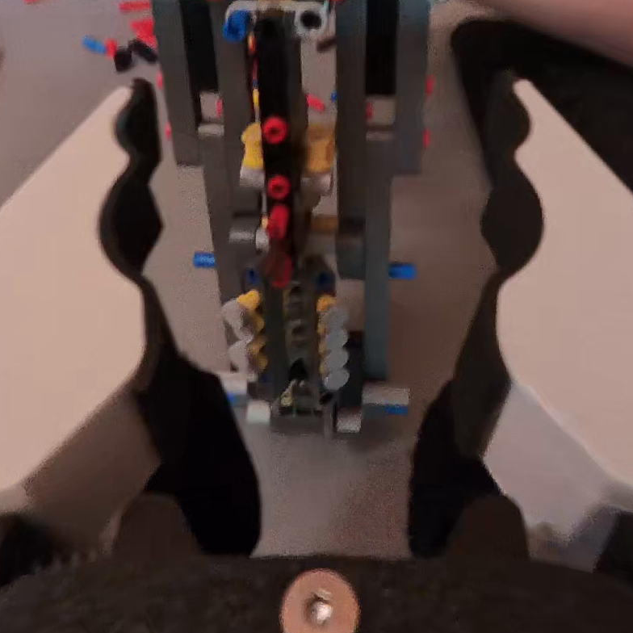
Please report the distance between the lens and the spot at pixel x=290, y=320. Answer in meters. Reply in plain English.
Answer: The camera sees the spot at pixel x=290, y=320 at a depth of 0.186 m.
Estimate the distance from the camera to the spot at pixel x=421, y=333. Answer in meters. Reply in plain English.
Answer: The range from the camera to the spot at pixel x=421, y=333 is 0.283 m.
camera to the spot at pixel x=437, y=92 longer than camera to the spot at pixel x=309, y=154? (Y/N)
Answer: Y.
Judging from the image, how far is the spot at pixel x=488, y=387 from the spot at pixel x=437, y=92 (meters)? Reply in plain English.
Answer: From the spot at pixel x=488, y=387 to the spot at pixel x=437, y=92 it is 0.333 m.
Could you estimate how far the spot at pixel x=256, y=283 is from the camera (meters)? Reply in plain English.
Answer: The spot at pixel x=256, y=283 lies at roughly 0.182 m from the camera.
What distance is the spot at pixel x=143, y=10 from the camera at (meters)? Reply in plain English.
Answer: The camera depth at the spot at pixel x=143, y=10 is 0.406 m.
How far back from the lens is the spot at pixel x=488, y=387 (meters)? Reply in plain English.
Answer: In camera coordinates, the spot at pixel x=488, y=387 has a depth of 0.081 m.
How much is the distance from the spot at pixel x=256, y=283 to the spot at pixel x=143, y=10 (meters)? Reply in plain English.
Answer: The spot at pixel x=143, y=10 lies at a distance from the spot at pixel x=256, y=283 of about 0.314 m.
